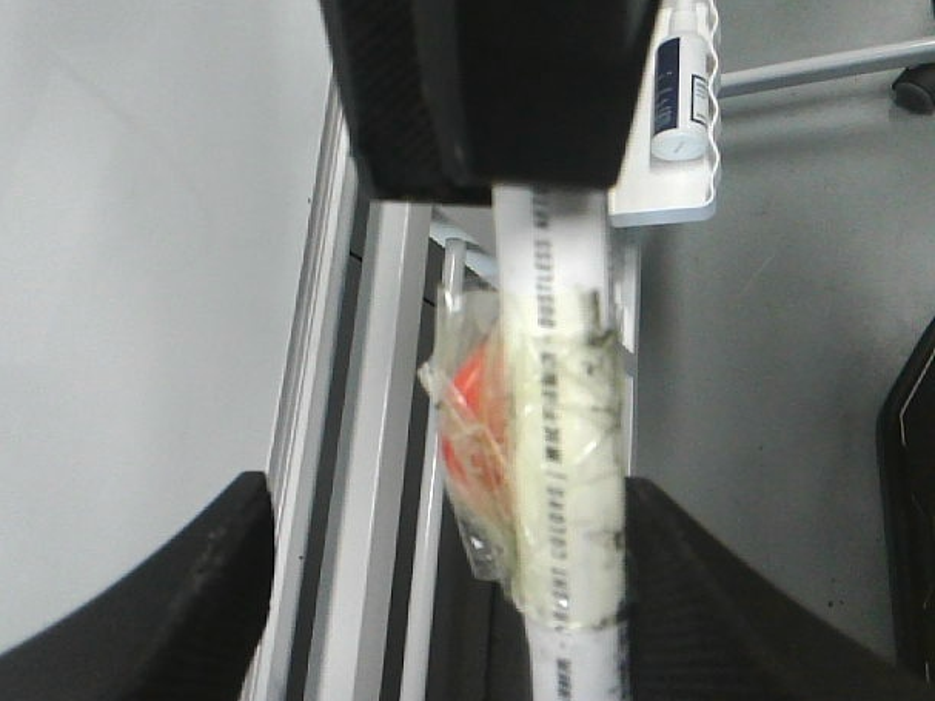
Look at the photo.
- distance camera the marker
In cm, please. Leave out the unit.
= 10
- Which direction, up or down in its own view, must the hand go to point right at the marker?
= up
- If the gripper were to line up with the marker, would it shift left or right?
= right
